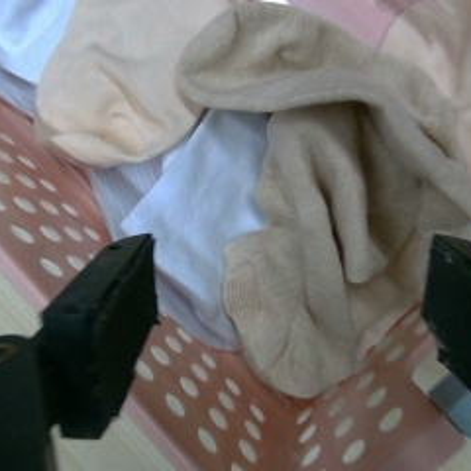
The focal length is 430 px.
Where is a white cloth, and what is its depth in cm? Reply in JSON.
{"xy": [195, 210], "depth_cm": 17.8}
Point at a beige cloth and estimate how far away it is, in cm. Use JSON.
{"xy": [366, 187], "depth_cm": 17.4}
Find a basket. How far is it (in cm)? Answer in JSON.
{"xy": [222, 424], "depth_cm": 15.0}
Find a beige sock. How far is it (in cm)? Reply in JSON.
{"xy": [114, 112], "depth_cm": 18.9}
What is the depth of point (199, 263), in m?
0.180
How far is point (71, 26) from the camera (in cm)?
19.8
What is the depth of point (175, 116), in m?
0.179
